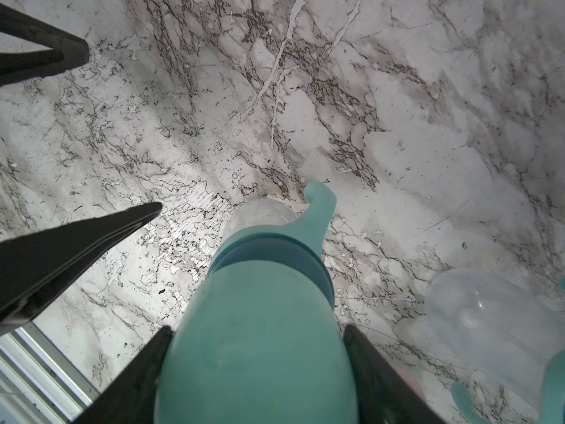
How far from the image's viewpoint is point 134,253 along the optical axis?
244mm

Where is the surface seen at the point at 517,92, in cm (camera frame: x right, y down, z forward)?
(23.1, -11.1, 25.8)

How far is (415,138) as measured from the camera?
255 millimetres

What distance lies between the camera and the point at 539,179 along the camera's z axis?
273mm

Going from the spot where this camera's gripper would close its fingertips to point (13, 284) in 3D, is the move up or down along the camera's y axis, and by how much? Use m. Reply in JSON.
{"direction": "up", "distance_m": 0.026}

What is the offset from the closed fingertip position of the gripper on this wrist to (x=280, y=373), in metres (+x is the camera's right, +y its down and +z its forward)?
(0.008, -0.004, -0.025)

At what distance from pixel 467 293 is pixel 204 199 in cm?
29.9

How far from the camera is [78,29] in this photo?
20.9 centimetres

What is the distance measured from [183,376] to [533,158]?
0.360m

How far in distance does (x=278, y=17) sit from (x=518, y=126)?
0.858 feet

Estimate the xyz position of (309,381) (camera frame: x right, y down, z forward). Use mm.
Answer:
(7, 47, 73)

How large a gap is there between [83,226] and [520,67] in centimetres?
38.1

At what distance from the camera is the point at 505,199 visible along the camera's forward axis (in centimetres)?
27.3

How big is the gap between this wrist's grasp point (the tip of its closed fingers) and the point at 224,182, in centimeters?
17.4

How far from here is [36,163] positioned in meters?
0.221

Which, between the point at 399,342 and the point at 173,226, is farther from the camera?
the point at 399,342

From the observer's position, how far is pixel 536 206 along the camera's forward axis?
0.908 ft

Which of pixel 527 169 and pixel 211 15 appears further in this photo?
pixel 527 169

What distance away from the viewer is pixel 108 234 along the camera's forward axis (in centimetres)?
9.8

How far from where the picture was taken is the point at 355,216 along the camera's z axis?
0.260 metres

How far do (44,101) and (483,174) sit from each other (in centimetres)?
45.6

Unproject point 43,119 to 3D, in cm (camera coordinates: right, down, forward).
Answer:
(-24.6, -8.9, 21.6)

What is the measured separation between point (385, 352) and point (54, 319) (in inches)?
14.81

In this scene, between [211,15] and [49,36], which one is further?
[211,15]

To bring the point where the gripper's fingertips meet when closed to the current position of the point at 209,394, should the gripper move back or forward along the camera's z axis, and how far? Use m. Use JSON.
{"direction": "back", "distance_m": 0.030}

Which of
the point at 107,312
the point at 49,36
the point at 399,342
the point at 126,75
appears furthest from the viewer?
the point at 399,342

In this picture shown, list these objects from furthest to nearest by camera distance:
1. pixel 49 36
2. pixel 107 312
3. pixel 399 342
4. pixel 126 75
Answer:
1. pixel 399 342
2. pixel 107 312
3. pixel 126 75
4. pixel 49 36
